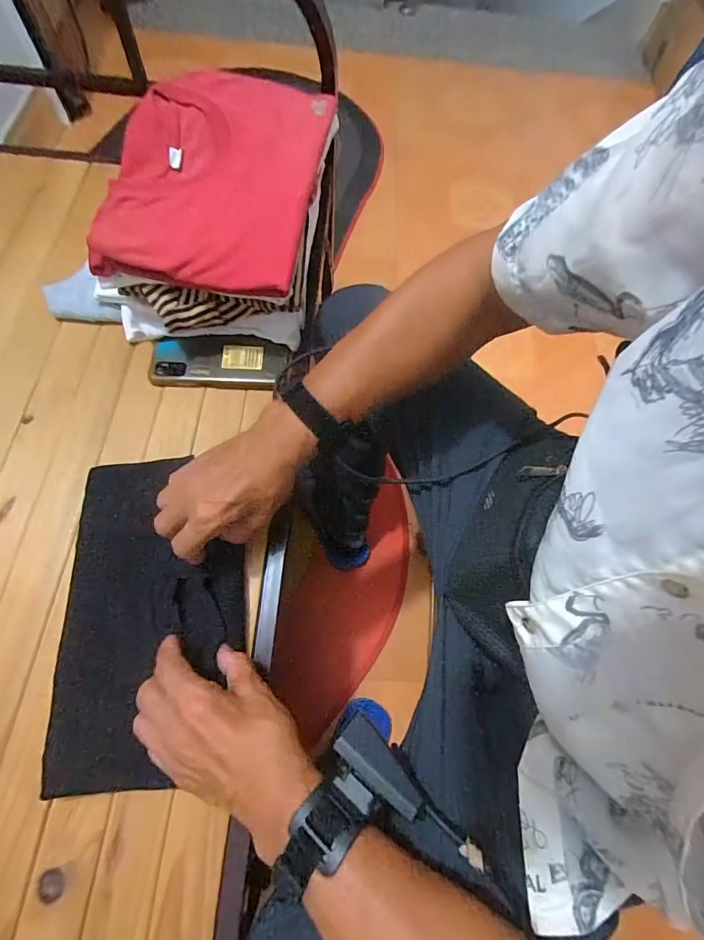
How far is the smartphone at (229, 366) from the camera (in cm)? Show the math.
Edges: (150, 360), (287, 365)
True size parallel to the image plane ≈ 16.6 cm
Size in the image = √((287 − 150)² + (365 − 360)²) = 137 px
Focal length ≈ 420 px
Depth = focal length × true size / size in the image = 420 × 16.6 / 137 = 50.9 cm
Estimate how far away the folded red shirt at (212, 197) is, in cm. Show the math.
Edges: (238, 73), (177, 286)
True size parallel to the image plane ≈ 25.0 cm
Size in the image = √((238 − 177)² + (286 − 73)²) = 222 px
Depth = focal length × true size / size in the image = 420 × 25.0 / 222 = 47.3 cm
